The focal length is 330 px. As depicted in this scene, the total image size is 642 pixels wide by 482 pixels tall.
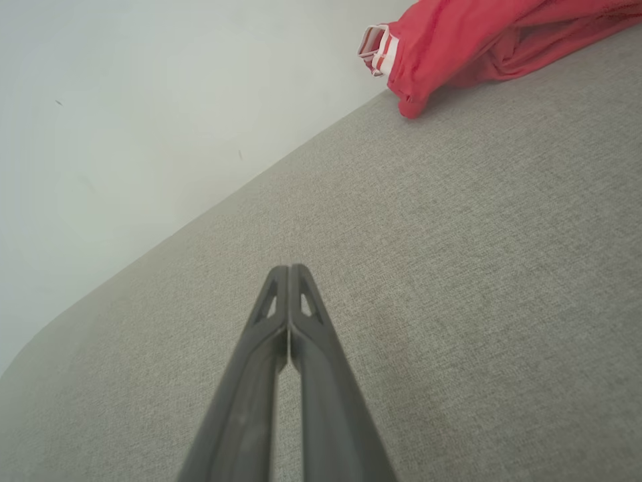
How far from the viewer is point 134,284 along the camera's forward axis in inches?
15.50

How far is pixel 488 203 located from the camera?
0.20 meters

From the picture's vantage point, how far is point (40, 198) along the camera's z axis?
61.7cm

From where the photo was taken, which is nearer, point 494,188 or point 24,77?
point 494,188

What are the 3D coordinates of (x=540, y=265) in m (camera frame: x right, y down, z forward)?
(0.102, 0.012, 0.158)

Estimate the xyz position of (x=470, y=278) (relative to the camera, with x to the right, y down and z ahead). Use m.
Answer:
(0.075, 0.019, 0.170)

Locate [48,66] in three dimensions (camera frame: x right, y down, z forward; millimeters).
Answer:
(-437, -281, 513)

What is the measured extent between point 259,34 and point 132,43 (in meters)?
0.20

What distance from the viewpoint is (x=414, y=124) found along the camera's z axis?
0.30 metres

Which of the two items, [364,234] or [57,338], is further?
[57,338]

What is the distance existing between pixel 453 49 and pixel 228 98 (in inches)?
16.20

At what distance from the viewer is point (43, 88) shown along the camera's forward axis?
1.727 ft

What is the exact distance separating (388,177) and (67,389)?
13.91 inches

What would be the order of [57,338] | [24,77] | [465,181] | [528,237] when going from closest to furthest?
[528,237]
[465,181]
[57,338]
[24,77]

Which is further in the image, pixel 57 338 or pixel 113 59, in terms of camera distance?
pixel 113 59

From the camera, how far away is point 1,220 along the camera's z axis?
2.066ft

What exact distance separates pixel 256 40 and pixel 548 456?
0.60 m

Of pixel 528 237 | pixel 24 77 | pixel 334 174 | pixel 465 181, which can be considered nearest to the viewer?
pixel 528 237

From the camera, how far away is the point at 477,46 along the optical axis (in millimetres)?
261

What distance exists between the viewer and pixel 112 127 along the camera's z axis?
1.874ft

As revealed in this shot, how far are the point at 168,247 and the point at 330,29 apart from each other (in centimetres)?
41.6

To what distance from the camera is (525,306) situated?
0.487ft

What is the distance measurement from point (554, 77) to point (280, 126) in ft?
1.43
